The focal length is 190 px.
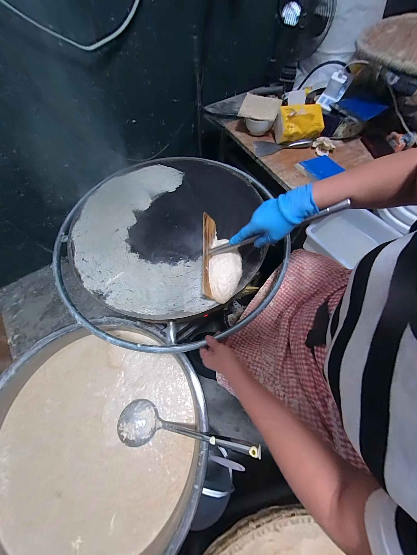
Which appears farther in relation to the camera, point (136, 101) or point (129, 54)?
point (136, 101)

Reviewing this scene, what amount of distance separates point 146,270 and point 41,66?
0.76 meters

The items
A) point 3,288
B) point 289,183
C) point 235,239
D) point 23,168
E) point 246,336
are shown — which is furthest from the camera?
point 3,288

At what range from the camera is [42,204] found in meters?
0.90

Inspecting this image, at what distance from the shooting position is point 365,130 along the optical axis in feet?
2.41

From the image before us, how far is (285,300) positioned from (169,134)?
104.9 centimetres

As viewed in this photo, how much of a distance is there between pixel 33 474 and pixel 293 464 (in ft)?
2.14

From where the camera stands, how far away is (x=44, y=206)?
0.91 meters

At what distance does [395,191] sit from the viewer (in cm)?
30.6

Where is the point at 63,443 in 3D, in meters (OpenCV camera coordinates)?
(-0.393, 0.451, 0.514)

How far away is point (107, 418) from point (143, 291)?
38.9 cm

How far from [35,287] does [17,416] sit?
79.2 cm

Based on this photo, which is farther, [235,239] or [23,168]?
[23,168]

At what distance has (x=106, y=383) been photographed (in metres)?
0.58

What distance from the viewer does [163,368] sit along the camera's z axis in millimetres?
596

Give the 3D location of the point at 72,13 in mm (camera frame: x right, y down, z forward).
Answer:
(-429, -832, 598)

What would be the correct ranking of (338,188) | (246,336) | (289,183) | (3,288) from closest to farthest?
(338,188)
(246,336)
(289,183)
(3,288)

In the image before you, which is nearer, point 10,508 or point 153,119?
point 10,508

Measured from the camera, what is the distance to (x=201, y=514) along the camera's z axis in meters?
0.55

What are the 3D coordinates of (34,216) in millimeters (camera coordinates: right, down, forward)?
(-843, -296, 917)

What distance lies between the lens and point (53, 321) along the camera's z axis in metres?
1.01

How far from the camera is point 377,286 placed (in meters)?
0.23

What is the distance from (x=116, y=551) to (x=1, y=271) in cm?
124.3
